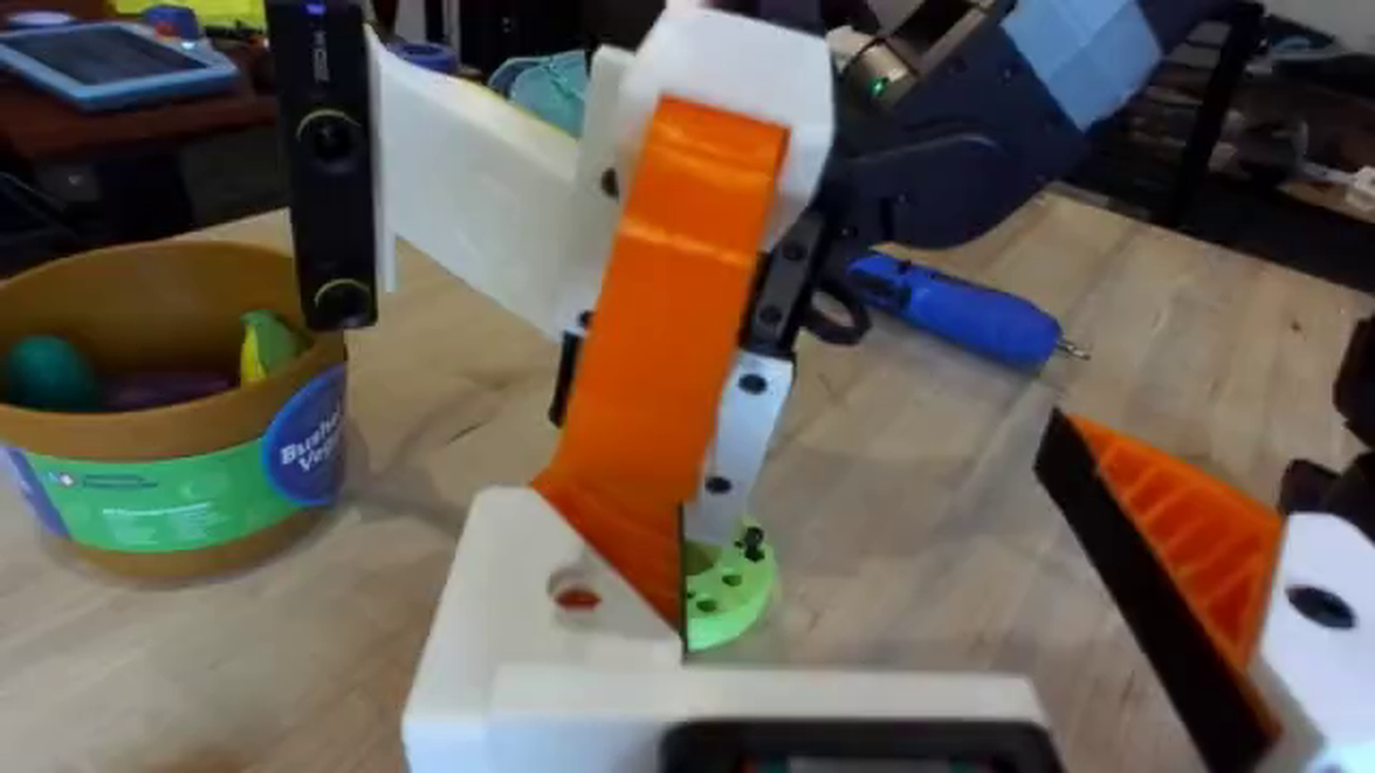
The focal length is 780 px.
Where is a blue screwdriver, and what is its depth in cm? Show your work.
Location: (980, 318)
Endpoints: (955, 345), (977, 286)
Size in the image = √((977 - 955)² + (345 - 286)²) = 63 px
Actual size ≈ 4.2 cm
Depth = focal length · actual size / size in the image = 780 · 4.2 / 63 = 52.0 cm
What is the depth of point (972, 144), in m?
0.242
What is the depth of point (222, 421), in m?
0.277
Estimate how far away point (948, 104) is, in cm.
23.8
